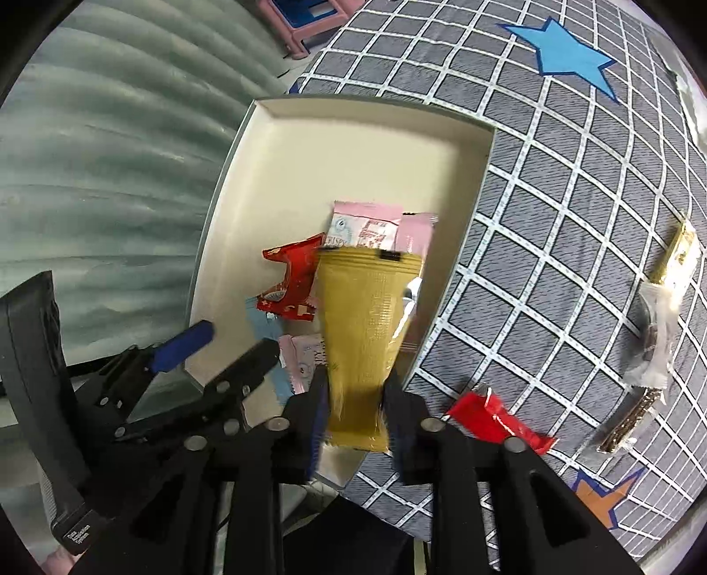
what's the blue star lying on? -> it's on the grey cloth with the white grid lines.
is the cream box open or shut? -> open at the top
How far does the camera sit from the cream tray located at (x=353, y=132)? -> 165 millimeters.
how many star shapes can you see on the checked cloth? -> there are two stars in view.
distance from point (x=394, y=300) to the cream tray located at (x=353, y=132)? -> 137 millimeters.
